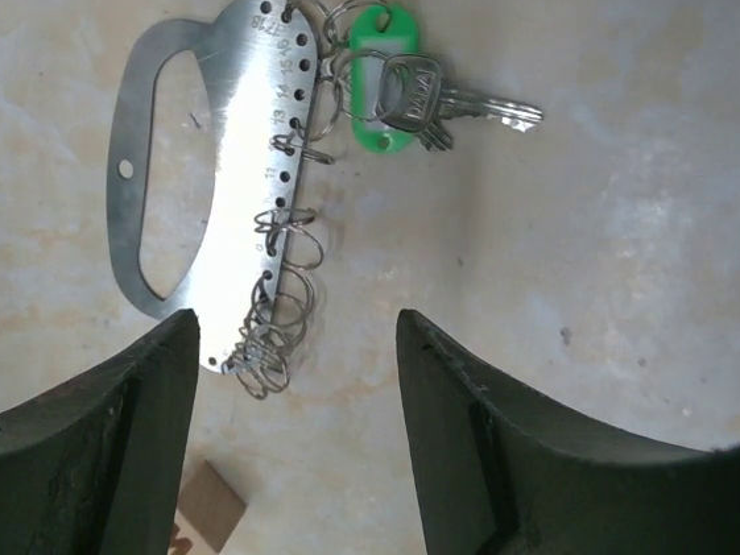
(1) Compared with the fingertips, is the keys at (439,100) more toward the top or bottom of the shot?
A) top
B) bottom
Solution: A
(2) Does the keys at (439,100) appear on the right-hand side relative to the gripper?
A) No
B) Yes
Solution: B
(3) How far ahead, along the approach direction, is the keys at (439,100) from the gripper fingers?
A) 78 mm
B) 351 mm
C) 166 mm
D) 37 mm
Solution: A
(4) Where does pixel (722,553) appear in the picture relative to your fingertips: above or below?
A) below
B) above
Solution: A
